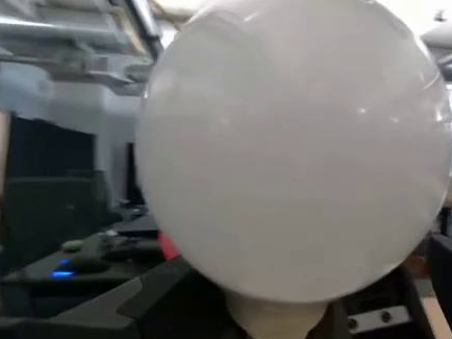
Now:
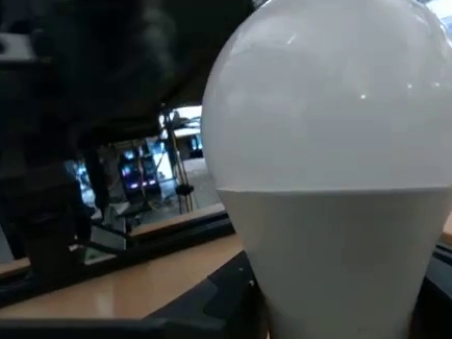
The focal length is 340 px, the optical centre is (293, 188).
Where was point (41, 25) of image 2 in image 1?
out of view
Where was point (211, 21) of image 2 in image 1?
out of view
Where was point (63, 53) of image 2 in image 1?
out of view
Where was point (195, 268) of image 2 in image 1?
out of view
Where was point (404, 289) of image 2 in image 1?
on the gripper
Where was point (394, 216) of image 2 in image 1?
moved
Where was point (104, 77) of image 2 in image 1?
out of view
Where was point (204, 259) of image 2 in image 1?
out of view
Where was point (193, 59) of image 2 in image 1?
out of view
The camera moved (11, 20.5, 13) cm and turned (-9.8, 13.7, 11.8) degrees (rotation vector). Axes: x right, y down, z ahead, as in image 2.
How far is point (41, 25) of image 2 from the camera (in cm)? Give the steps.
In image 1: out of view, so can't triangulate
Estimated depth ~ 12.9 cm
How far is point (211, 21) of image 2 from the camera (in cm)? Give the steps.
In image 1: out of view, so can't triangulate
Estimated depth ~ 12.2 cm
